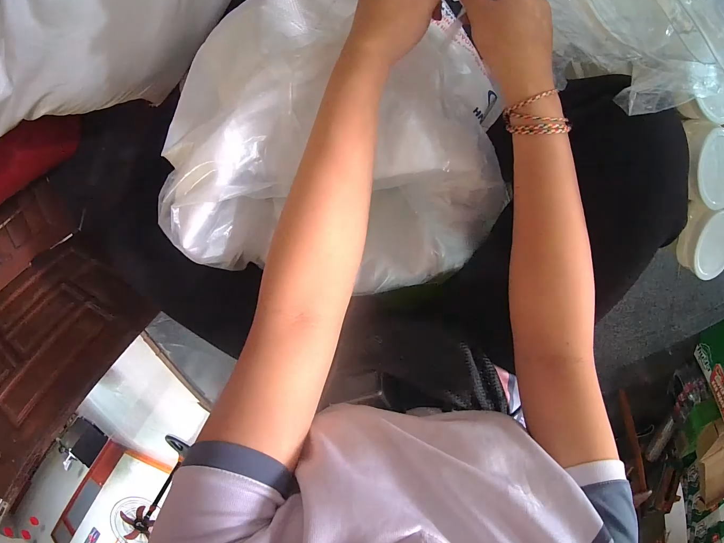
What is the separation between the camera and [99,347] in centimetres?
66.7

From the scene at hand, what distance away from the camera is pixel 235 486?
15.2 centimetres

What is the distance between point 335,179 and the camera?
232 millimetres

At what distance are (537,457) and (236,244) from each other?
0.341m

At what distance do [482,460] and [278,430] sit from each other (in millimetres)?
137

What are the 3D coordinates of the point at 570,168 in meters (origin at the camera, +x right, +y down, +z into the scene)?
(0.157, -0.076, 0.201)

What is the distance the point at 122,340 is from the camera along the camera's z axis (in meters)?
0.733

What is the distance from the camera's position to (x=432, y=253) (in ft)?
1.307

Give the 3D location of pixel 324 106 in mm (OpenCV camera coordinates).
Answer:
(-28, -125, 225)

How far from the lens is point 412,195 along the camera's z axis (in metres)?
0.364

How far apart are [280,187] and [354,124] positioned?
0.304ft

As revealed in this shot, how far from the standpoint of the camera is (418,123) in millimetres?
266

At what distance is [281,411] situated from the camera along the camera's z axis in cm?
20.2

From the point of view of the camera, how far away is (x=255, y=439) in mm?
179

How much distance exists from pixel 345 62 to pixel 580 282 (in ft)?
0.801

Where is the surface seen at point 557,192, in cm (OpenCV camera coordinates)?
(14.3, -5.6, 20.4)

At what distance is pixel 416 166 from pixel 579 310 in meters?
0.182
